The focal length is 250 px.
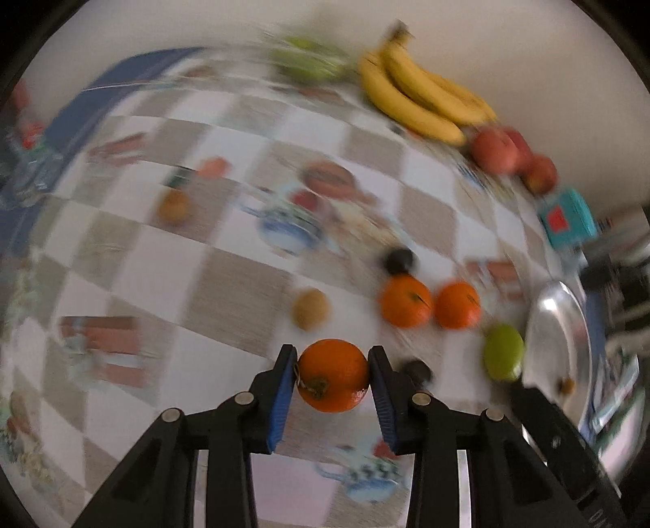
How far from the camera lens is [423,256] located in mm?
206

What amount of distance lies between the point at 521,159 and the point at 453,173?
6.68 inches

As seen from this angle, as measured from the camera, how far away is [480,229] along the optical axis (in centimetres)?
23.5

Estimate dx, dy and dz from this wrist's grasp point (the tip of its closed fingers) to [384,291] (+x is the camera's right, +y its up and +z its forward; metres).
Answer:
(0.039, 0.031, 0.039)

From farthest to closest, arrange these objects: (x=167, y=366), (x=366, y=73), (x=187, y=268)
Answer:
(x=366, y=73), (x=187, y=268), (x=167, y=366)

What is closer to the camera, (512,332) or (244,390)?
(244,390)

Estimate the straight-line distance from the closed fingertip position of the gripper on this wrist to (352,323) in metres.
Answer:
0.048

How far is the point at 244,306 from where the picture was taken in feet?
0.527

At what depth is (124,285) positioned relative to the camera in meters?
0.141

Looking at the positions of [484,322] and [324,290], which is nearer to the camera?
[324,290]

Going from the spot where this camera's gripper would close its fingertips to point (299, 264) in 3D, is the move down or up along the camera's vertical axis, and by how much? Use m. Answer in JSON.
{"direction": "up", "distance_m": 0.050}

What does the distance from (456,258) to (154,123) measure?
0.351 m

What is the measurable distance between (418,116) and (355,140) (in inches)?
4.00

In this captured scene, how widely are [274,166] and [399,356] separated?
188mm

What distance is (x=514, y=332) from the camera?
17.3 centimetres

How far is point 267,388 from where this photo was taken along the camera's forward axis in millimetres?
82

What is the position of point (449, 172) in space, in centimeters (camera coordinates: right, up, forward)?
(14.3, 13.5, 25.0)

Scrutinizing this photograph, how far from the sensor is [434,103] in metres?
0.225

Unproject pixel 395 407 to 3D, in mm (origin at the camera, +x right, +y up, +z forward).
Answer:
(22, -40, 73)

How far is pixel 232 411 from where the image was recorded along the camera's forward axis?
68 mm

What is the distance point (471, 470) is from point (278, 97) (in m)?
0.344

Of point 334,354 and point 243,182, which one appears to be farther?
point 243,182

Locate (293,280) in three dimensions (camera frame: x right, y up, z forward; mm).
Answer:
(-26, 4, 174)

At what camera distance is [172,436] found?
0.173ft

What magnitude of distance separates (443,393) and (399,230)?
0.144 meters

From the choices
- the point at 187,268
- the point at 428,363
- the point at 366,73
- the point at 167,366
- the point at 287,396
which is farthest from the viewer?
the point at 366,73

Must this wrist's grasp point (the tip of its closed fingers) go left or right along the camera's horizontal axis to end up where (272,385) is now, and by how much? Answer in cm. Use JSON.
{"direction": "left", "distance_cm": 2.0}
